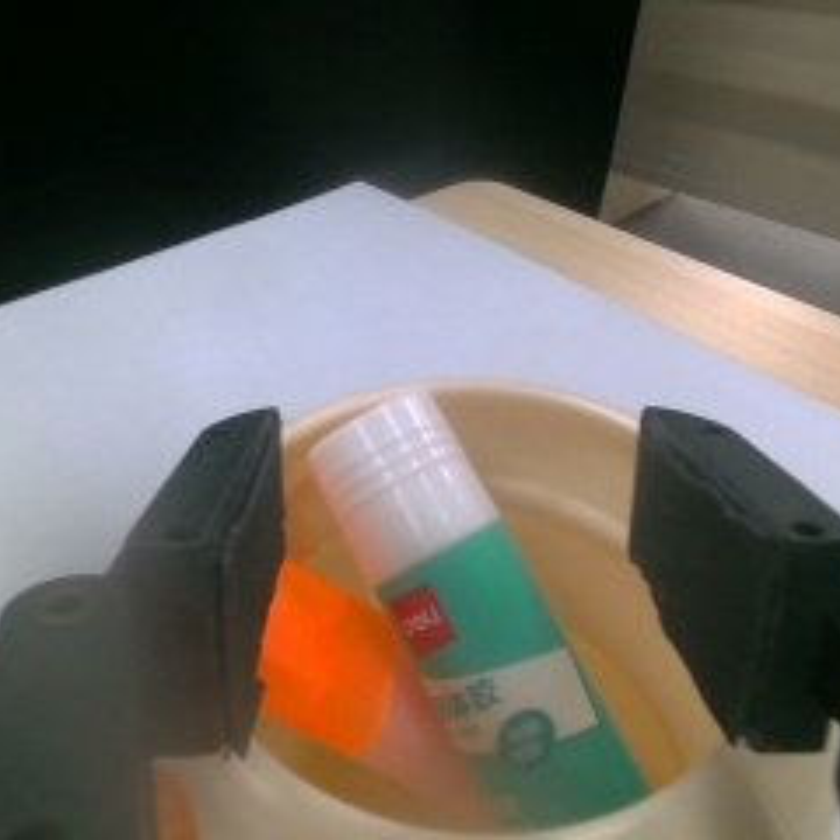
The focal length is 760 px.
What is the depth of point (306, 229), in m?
0.428
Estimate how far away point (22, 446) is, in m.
0.286
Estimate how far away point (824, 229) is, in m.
1.306
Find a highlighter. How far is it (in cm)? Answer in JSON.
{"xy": [348, 694], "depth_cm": 12.4}
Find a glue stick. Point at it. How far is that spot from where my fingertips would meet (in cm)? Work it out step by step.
Where the fingertips would meet: pixel (454, 463), depth ≈ 11.2 cm
Glue stick: pixel (512, 691), depth ≈ 11.8 cm
Ahead = object depth − fingertip depth = 11.8 − 11.2 = 0.6 cm
Right of the fingertips ≈ 1.0 cm
Down from the fingertips ≈ 3.6 cm
Distance = √(ahead² + right² + down²) = √(0.6² + 1.0² + 3.6²) = 3.8 cm
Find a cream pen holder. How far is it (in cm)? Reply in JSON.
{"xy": [547, 446], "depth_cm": 14.0}
